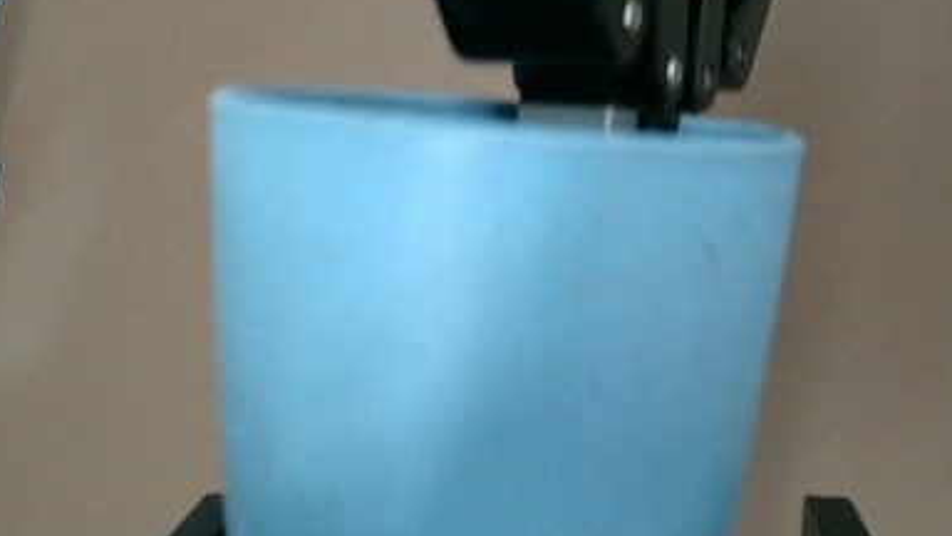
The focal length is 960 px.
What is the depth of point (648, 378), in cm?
13.0
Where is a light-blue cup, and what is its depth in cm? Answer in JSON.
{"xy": [497, 321], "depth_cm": 11.9}
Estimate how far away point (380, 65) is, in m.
0.574
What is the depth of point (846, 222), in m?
0.533
